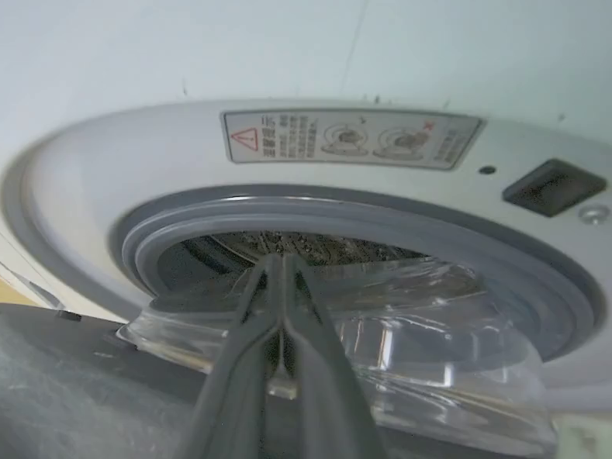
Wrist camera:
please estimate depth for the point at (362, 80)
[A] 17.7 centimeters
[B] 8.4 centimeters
[B] 8.4 centimeters
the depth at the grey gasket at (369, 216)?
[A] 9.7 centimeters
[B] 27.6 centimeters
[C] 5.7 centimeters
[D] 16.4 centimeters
[D] 16.4 centimeters
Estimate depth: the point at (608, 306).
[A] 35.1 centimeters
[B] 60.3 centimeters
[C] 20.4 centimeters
[C] 20.4 centimeters
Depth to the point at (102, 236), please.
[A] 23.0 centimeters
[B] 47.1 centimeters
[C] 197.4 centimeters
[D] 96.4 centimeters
[A] 23.0 centimeters
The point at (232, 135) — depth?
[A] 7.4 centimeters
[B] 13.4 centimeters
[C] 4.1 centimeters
[B] 13.4 centimeters
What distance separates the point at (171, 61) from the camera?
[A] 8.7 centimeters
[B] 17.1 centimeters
[A] 8.7 centimeters
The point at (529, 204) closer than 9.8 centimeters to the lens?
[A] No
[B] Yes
[A] No
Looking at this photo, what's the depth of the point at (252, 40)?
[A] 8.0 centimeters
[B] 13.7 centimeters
[A] 8.0 centimeters
